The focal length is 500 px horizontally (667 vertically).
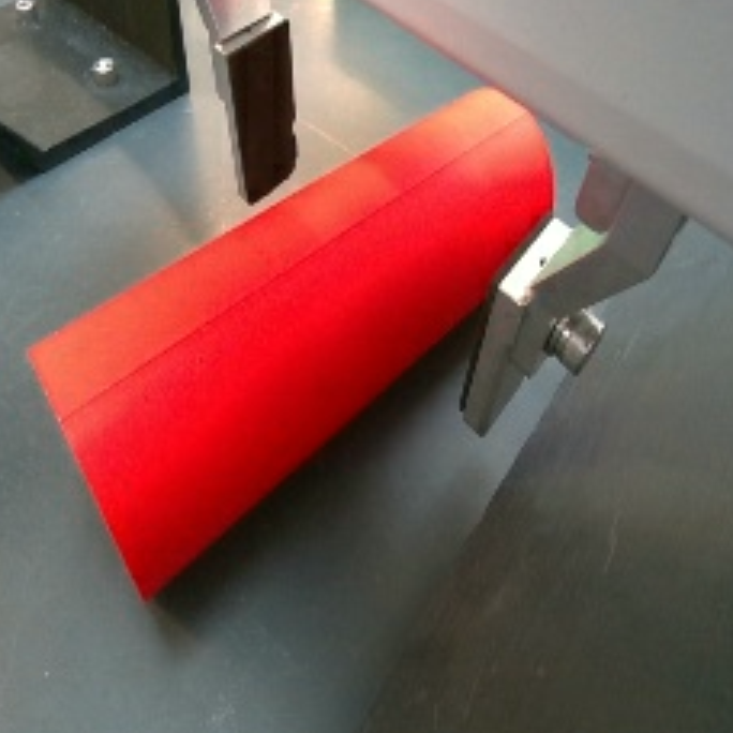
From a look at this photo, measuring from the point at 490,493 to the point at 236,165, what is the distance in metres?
0.108

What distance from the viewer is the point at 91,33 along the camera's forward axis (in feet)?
0.851

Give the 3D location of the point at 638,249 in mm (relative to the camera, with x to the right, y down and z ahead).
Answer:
(50, -16, 95)

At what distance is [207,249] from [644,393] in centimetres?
11.6

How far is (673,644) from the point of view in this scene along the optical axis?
0.079m

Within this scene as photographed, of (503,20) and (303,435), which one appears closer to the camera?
(503,20)

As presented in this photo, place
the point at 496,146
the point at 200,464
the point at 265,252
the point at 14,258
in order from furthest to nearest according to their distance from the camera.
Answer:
the point at 14,258, the point at 496,146, the point at 265,252, the point at 200,464

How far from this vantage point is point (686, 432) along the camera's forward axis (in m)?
0.111

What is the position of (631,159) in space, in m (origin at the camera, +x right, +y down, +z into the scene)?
(0.034, -0.020, 0.067)

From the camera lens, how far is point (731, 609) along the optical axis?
0.255ft

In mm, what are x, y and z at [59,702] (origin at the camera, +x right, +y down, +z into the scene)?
(-70, 57, 109)

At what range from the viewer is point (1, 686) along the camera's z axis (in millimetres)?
109

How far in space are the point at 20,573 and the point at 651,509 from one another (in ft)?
0.482

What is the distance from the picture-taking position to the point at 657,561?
0.091 m

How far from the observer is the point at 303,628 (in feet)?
0.402

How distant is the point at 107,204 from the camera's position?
200mm

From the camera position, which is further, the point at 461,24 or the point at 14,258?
the point at 14,258

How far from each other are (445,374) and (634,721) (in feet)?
0.336

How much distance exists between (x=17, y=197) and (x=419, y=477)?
0.599 feet

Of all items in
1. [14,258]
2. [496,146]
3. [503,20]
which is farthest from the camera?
[14,258]

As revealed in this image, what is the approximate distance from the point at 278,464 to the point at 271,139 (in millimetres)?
81

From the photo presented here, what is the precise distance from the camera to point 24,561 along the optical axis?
0.407ft

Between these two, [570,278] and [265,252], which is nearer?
[570,278]
